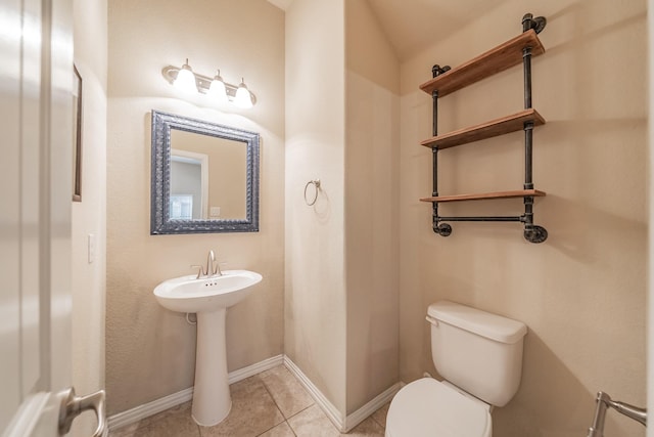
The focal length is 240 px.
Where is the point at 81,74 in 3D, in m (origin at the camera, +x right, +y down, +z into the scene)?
(-0.96, -0.57, 0.96)

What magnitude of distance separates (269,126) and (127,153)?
928mm

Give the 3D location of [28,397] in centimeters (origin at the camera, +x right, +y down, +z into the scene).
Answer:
(-38, 23, 31)

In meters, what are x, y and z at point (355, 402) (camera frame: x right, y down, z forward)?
(0.16, 1.07, 1.42)

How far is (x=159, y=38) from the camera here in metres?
1.52

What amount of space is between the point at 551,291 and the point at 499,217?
0.38 meters

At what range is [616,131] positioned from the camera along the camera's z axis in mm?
948

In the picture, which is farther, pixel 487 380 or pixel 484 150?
pixel 484 150

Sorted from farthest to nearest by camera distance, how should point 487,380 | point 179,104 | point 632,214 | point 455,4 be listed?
1. point 179,104
2. point 455,4
3. point 487,380
4. point 632,214

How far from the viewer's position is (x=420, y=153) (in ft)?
5.13

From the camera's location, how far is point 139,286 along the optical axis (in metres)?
1.45

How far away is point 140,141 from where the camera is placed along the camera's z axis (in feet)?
4.76

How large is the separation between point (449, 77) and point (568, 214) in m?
0.85

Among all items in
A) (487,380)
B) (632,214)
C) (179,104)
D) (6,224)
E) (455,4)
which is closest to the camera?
(6,224)

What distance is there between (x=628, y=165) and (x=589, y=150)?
0.42 feet

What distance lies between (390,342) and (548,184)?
1.25m

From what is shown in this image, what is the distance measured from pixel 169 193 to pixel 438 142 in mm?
1642

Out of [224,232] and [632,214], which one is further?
[224,232]

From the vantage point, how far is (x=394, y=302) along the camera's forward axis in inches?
65.1

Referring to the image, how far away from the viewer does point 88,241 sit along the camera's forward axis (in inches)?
40.5

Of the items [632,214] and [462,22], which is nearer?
[632,214]

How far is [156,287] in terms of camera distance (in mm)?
1445

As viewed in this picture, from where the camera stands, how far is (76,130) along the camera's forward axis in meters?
0.90
